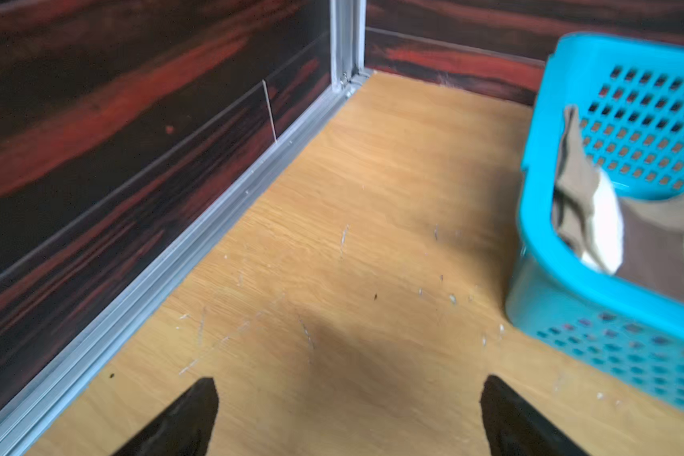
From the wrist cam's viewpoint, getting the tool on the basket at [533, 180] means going up.
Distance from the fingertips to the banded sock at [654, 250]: 260mm.
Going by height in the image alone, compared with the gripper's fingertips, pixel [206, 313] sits higher.
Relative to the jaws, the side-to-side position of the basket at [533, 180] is 99mm right.
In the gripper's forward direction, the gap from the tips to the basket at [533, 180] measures 72mm.
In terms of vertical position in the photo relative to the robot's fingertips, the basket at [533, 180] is further up.
